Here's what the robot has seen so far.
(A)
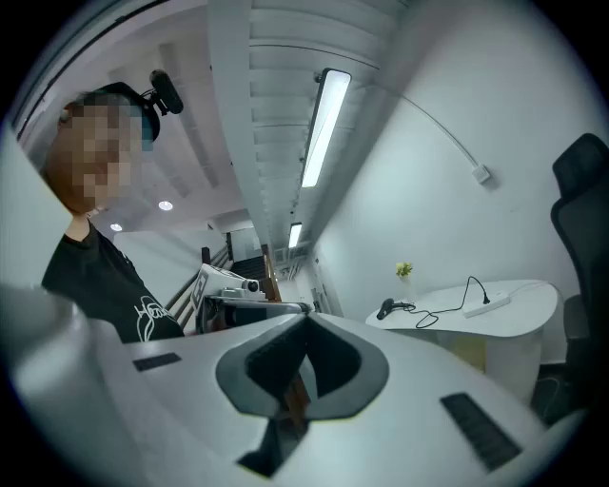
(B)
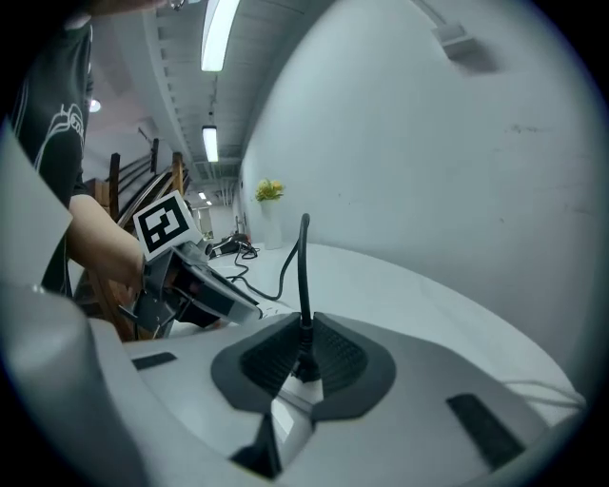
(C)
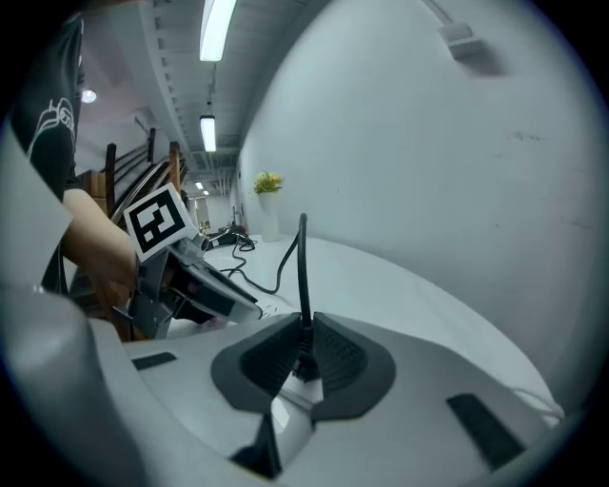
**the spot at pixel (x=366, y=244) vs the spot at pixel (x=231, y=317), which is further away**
The spot at pixel (x=366, y=244)

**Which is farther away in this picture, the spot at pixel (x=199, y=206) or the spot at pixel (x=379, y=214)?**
The spot at pixel (x=199, y=206)

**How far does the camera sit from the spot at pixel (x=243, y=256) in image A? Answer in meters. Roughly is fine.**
About 5.2 meters

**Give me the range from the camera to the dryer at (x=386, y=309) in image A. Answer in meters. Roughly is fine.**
About 1.0 meters

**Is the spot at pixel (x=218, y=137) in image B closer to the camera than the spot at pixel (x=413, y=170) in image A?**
No

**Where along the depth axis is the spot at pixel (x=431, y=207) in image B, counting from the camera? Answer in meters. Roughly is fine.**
About 0.3 meters

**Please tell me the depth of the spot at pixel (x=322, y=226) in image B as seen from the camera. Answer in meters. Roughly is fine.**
About 0.7 meters

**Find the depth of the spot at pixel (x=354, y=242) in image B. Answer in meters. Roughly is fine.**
About 0.5 meters

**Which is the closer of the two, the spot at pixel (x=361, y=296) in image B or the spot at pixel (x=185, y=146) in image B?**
The spot at pixel (x=361, y=296) in image B

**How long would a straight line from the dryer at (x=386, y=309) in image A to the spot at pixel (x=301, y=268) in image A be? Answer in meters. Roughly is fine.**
About 4.0 meters

